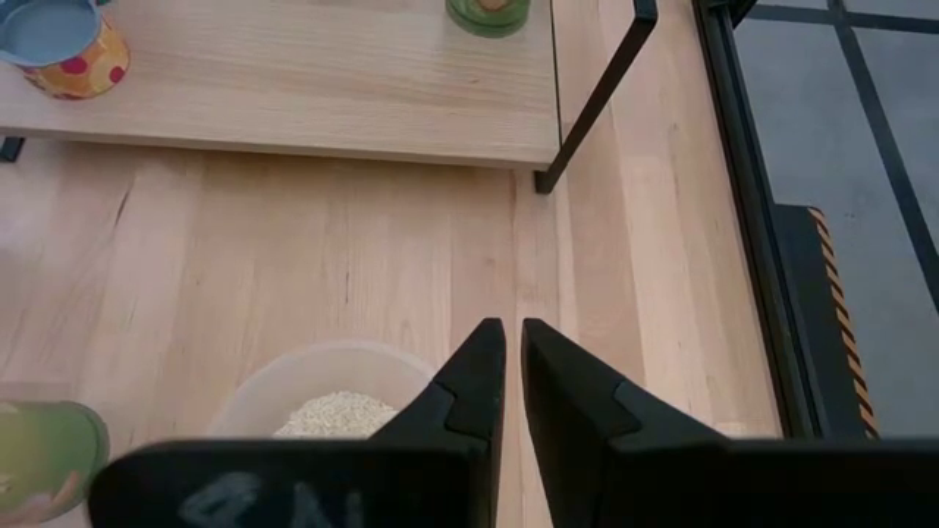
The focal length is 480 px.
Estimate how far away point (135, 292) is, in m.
0.320
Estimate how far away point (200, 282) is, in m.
0.328
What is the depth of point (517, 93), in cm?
35.9
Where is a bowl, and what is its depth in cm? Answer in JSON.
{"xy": [360, 367], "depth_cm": 29.4}
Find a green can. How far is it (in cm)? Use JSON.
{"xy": [53, 431], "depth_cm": 25.1}
